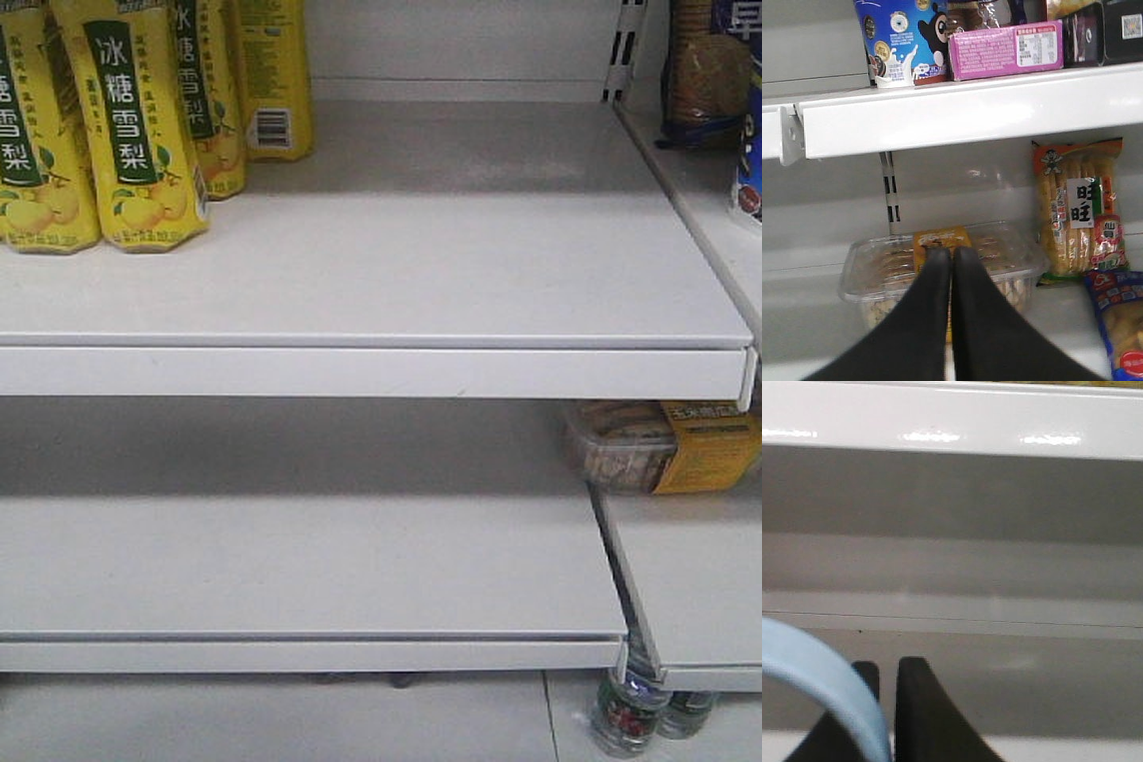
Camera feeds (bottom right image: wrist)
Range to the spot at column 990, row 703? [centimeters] Estimated at 52.6cm.
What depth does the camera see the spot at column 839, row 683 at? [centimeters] The depth is 9.4cm.
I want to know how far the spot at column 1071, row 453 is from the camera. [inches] It's 9.4in away.
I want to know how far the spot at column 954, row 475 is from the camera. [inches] Roughly 23.3in from the viewpoint.
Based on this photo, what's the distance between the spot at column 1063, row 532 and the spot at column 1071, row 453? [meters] ~0.404m
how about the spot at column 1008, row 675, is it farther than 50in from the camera No
